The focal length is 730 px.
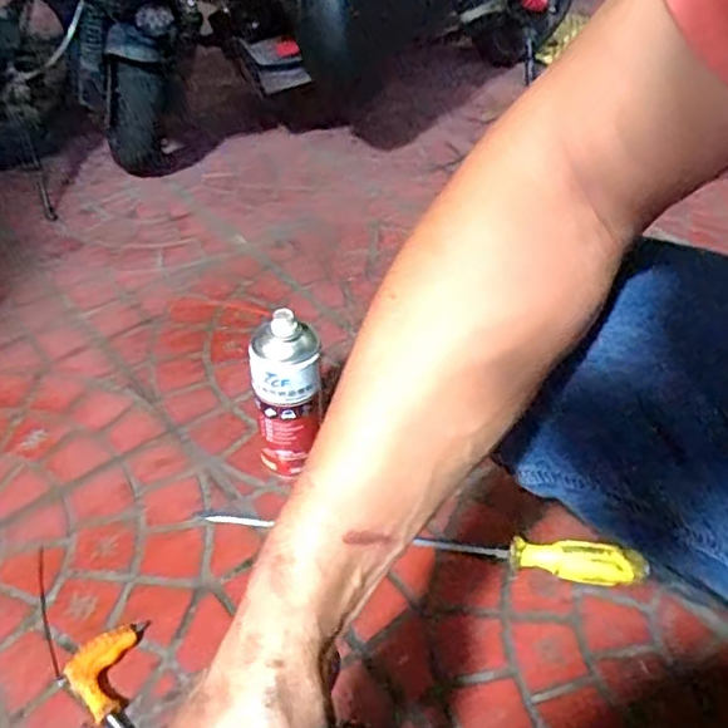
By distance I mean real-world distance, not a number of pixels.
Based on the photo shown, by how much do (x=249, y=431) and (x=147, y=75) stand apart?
59.2cm

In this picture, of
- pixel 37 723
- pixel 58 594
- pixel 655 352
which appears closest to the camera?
pixel 655 352

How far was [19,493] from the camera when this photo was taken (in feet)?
2.35

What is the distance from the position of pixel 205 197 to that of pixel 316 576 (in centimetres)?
94.7

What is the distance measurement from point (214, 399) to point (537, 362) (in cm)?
54.8

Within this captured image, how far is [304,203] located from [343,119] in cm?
27.1

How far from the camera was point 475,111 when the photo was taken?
1.48 meters

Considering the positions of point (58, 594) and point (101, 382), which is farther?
point (101, 382)

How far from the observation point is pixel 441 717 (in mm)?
566

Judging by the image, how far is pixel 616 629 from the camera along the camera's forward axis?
63.5 centimetres

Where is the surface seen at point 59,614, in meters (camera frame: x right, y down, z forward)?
(-0.264, 0.217, 0.631)

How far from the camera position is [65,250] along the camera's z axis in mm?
1011

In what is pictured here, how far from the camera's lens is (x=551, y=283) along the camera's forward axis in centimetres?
31.7

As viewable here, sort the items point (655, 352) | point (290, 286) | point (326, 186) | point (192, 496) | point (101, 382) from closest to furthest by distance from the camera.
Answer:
point (655, 352)
point (192, 496)
point (101, 382)
point (290, 286)
point (326, 186)

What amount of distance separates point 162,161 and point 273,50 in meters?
0.35

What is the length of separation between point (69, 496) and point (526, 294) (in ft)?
1.83

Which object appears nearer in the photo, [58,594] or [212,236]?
[58,594]

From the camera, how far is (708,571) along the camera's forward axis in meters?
0.40

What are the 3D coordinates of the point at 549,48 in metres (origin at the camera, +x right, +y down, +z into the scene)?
(0.403, -0.687, 1.584)

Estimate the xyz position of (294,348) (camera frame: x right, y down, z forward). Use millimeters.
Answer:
(-61, -14, 643)

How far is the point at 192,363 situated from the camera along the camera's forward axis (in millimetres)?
857

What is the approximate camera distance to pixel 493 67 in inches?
57.57

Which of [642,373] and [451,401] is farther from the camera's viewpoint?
[642,373]
